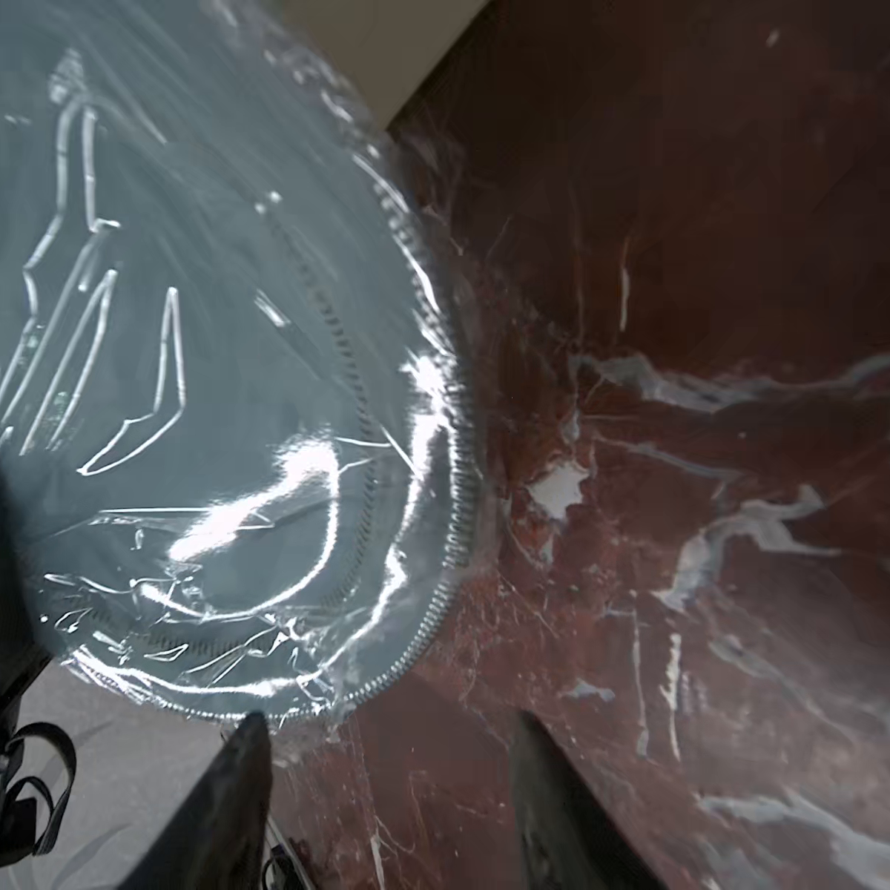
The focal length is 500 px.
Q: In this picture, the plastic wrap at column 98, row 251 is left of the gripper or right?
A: Left
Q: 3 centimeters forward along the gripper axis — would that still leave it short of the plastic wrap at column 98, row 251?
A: Yes
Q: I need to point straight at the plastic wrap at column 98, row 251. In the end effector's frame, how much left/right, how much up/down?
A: 7.0 centimeters left, 7.4 centimeters up
